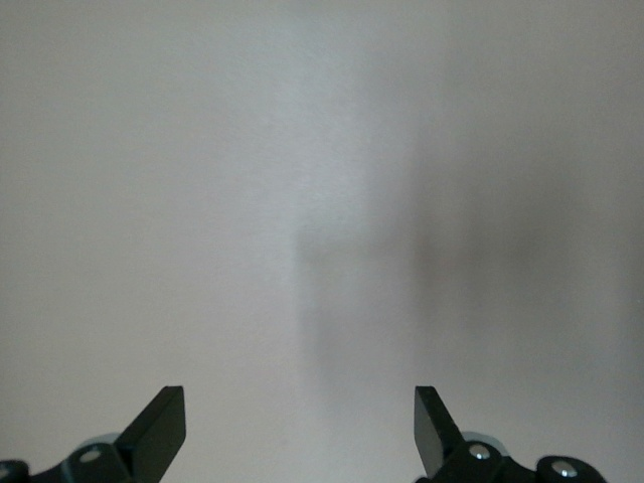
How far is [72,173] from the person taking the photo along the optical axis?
0.984ft

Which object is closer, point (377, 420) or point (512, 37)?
point (512, 37)

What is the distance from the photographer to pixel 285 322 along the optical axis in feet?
0.969

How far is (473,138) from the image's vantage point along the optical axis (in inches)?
10.32

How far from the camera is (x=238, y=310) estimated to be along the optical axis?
0.298 m

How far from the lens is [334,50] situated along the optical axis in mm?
266

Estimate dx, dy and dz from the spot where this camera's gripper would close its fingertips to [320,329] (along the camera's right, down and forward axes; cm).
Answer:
(0.7, 0.0, 12.8)

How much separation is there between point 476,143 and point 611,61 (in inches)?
3.74

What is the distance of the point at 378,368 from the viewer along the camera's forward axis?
29.1 cm

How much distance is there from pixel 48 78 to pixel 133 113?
0.072 m

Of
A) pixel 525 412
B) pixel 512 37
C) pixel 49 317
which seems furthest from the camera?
pixel 49 317

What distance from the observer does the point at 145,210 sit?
29.7 cm

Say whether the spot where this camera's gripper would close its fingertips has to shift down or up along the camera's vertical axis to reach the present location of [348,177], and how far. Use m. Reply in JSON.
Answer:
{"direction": "up", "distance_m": 0.110}

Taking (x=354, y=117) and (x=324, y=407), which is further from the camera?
(x=324, y=407)

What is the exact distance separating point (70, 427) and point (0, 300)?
0.400 feet

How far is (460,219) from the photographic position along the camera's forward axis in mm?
270

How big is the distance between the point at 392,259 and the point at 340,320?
6.0 centimetres

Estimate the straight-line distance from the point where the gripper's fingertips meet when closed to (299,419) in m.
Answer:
0.158

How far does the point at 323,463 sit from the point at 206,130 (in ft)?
0.889

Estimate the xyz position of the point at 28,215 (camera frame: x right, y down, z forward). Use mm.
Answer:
(-237, -24, 309)

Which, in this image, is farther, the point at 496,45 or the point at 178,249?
the point at 178,249

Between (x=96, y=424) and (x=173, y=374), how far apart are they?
0.087 metres

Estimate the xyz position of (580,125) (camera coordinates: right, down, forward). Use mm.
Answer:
(167, -79, 254)

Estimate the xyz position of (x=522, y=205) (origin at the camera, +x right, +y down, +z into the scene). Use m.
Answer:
(0.135, -0.027, 0.264)

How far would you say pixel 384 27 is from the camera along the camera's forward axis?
260 mm

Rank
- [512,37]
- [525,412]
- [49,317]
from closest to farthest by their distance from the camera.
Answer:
[512,37] < [525,412] < [49,317]

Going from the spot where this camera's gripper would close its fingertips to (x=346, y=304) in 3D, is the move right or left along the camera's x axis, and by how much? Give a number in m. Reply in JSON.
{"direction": "right", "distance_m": 0.026}
